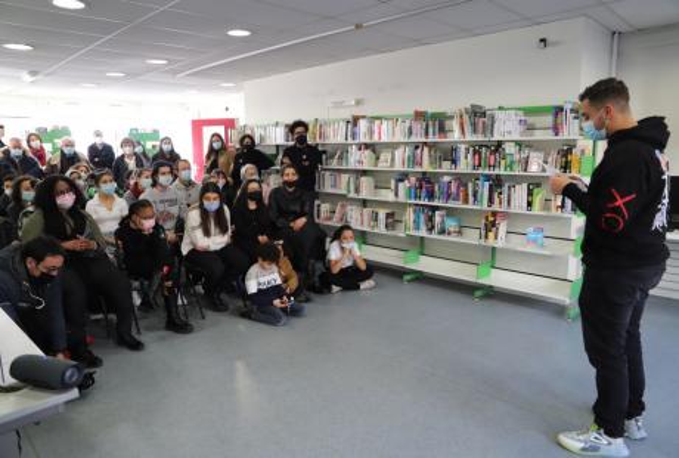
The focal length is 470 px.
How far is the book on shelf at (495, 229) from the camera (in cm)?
484.8
